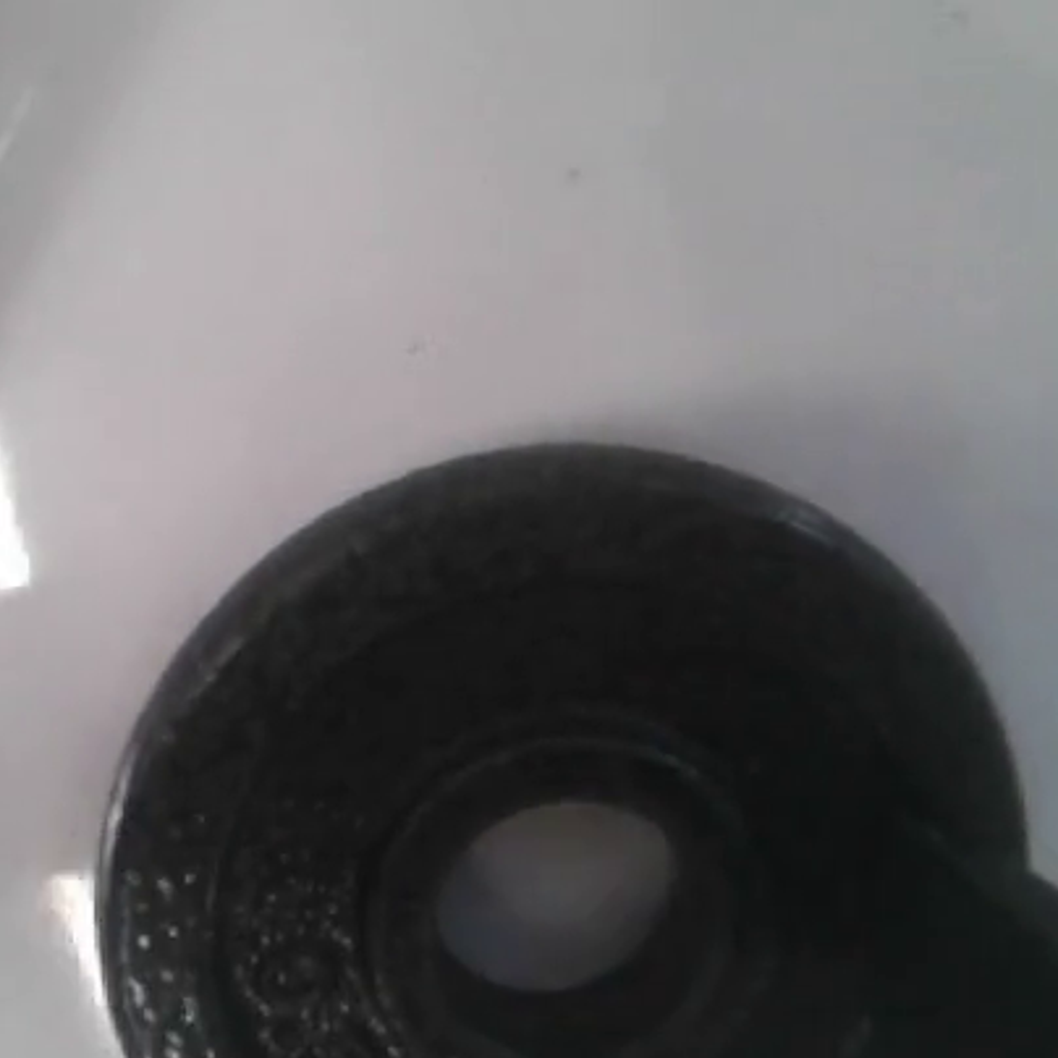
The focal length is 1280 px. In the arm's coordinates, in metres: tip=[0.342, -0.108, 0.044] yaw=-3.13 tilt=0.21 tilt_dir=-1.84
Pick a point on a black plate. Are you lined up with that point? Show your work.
Black plate: at (323, 868)
Where the gripper would land: (380, 882)
Error right in the image ≈ -0.006 m
Error up in the image ≈ 0.001 m
Image right, in the arm's axes = (cos(yaw), sin(yaw)) = (cos(-3.13), sin(-3.13)) = (-1.000, -0.012)
Image up, in the arm's axes = (-sin(yaw), cos(yaw)) = (0.012, -1.000)
Move = error right × image right + error up × image up = -0.006 × (-1.000, -0.012) + 0.001 × (0.012, -1.000) = (0.006, -0.001) m
Target = tip + move = (0.342, -0.108) + (0.006, -0.001) = (0.348, -0.109) m
Length of the move = √(0.006² + (-0.001)²) = 0.006 m
Lined up (within 0.02 m)? 0.006 < 0.02, so yes
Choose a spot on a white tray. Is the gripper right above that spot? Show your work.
White tray: at (323, 263)
Where the gripper would land: (380, 882)
Error right in the image ≈ -0.005 m
Error up in the image ≈ 0.061 m
Image right, in the arm's axes = (cos(yaw), sin(yaw)) = (cos(-3.13), sin(-3.13)) = (-1.000, -0.012)
Image up, in the arm's axes = (-sin(yaw), cos(yaw)) = (0.012, -1.000)
Move = error right × image right + error up × image up = -0.005 × (-1.000, -0.012) + 0.061 × (0.012, -1.000) = (0.006, -0.061) m
Target = tip + move = (0.342, -0.108) + (0.006, -0.061) = (0.348, -0.169) m
Length of the move = √(0.006² + (-0.061)²) = 0.061 m
Lined up (within 0.02 m)? 0.061 ≥ 0.02, so no
